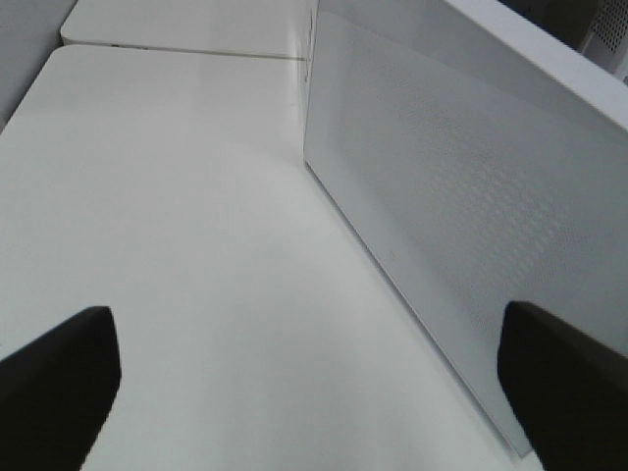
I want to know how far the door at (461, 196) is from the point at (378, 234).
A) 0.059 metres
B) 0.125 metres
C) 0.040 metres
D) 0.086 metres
B
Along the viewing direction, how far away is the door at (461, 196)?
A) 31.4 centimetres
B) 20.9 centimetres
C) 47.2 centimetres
A
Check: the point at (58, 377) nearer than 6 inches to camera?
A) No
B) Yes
B
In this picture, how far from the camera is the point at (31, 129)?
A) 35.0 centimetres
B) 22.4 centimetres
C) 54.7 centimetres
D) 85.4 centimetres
C
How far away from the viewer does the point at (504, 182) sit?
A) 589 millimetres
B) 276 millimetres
B
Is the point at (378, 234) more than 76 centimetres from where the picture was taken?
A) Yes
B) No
B
